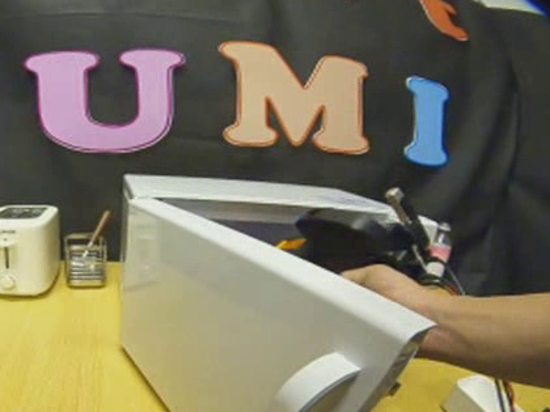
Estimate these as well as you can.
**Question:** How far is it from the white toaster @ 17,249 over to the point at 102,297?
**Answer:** About 18.4 centimeters

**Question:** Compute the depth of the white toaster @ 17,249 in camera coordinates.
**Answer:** About 55.7 centimeters

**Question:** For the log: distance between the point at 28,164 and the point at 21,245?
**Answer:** About 27.4 centimeters

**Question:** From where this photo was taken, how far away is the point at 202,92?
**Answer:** About 84.2 centimeters

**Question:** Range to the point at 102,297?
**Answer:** About 66.3 centimeters

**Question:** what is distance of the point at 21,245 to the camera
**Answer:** About 56.1 centimeters

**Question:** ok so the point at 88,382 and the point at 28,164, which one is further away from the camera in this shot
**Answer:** The point at 28,164

